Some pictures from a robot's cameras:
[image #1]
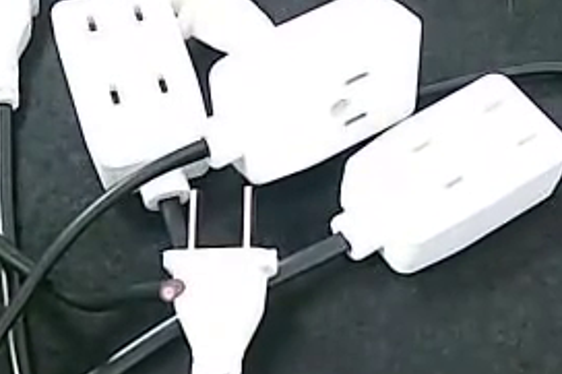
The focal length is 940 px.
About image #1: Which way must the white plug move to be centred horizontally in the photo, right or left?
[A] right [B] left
[B] left
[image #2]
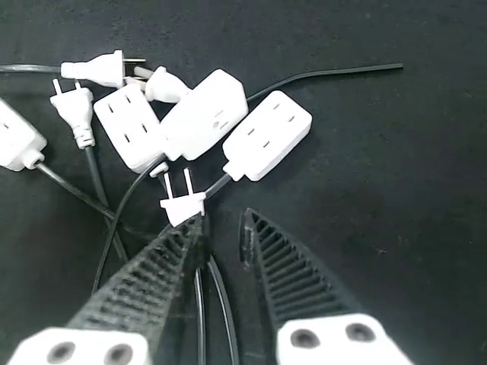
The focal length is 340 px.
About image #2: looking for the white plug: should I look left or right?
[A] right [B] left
[B] left
